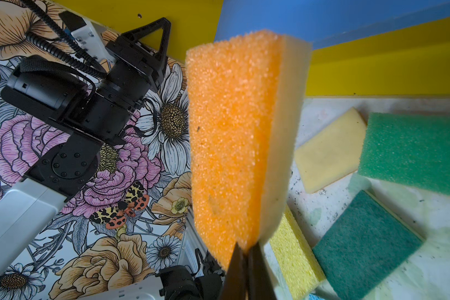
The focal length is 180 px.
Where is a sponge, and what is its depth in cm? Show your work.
Pixel: (230, 141)
Opposite edges: (216, 258), (252, 32)
Size in pixels = sqrt((252 - 216)^2 + (258 - 32)^2) = 229 px
Actual size: about 10.7 cm
Depth = focal length * actual size / size in pixels = 180 * 10.7 / 229 = 8.4 cm
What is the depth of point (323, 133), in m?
0.279
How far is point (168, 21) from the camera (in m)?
0.316
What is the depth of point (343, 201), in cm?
26.0
